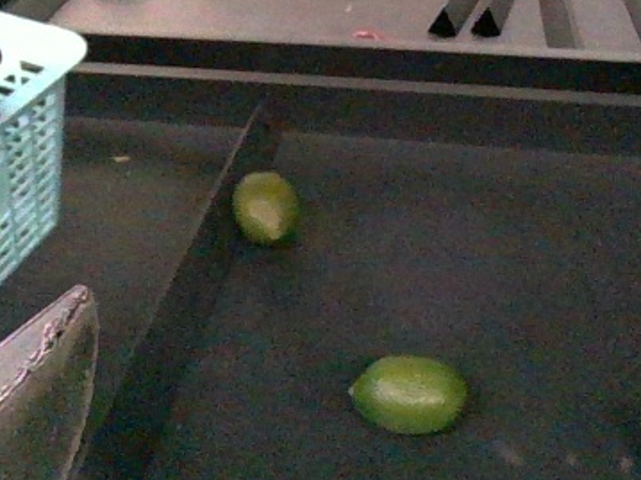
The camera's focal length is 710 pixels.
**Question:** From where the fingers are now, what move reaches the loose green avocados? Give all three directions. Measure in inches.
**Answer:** 2.0 to the right; 13.4 down; 11.3 forward

